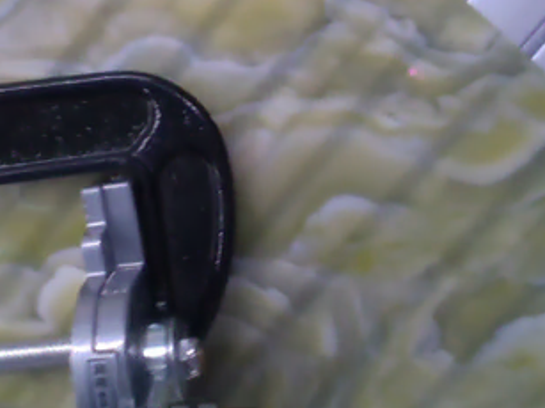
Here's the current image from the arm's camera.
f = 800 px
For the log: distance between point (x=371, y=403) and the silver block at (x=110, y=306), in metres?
0.152 m
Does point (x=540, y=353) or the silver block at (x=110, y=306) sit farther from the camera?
Point (x=540, y=353)
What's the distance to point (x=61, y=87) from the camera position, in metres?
0.357 m
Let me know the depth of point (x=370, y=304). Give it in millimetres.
391 mm
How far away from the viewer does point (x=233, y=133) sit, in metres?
0.373 m
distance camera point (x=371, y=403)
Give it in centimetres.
40.1 cm
